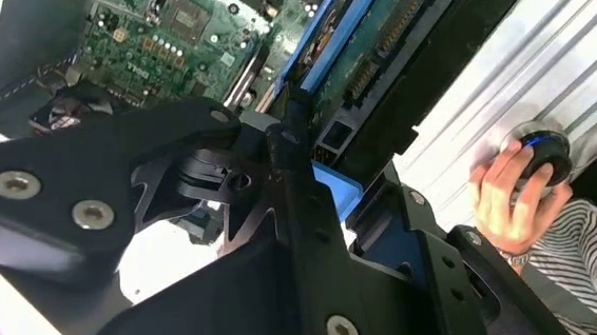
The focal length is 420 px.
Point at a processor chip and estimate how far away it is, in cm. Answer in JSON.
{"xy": [185, 18], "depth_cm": 43.7}
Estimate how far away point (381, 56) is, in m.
0.12
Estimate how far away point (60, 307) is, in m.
0.06
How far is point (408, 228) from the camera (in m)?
0.11
